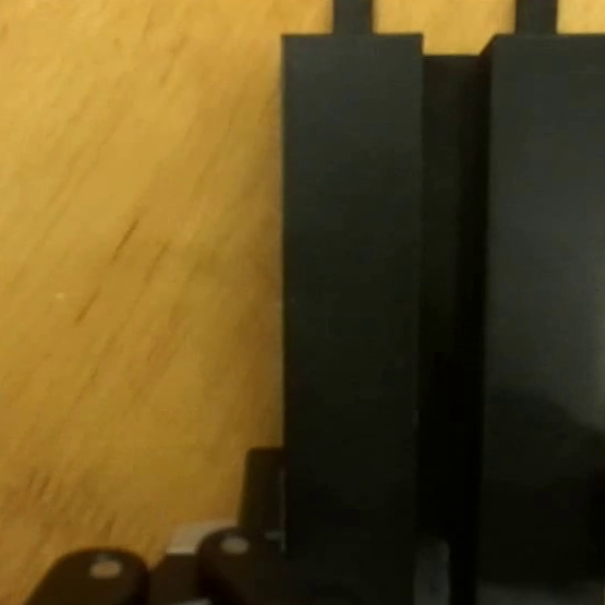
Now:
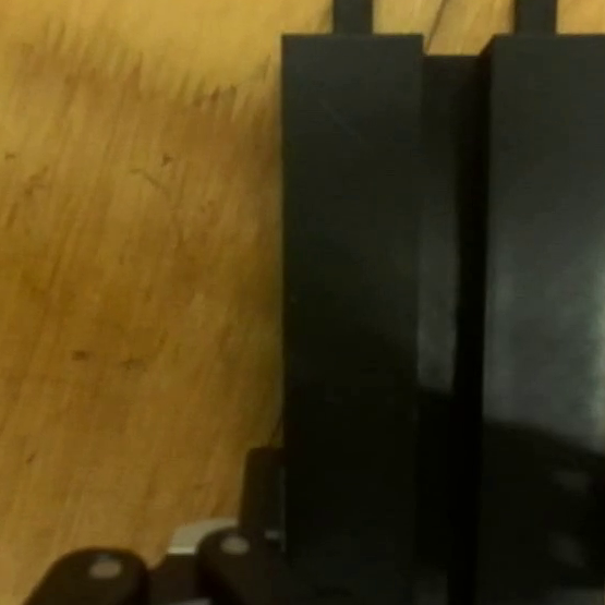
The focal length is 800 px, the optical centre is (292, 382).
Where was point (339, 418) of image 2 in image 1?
moved
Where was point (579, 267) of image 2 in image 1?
moved
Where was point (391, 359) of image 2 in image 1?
moved
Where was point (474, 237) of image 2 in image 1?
moved
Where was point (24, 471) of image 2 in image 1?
out of view
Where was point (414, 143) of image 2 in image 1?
moved
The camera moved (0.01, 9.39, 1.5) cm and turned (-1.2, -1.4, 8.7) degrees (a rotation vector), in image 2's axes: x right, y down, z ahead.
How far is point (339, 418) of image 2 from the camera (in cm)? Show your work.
In image 1: it moved, so can't triangulate
Depth ~ 15.3 cm
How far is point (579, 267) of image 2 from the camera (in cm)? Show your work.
In image 1: it moved, so can't triangulate
Depth ~ 15.1 cm
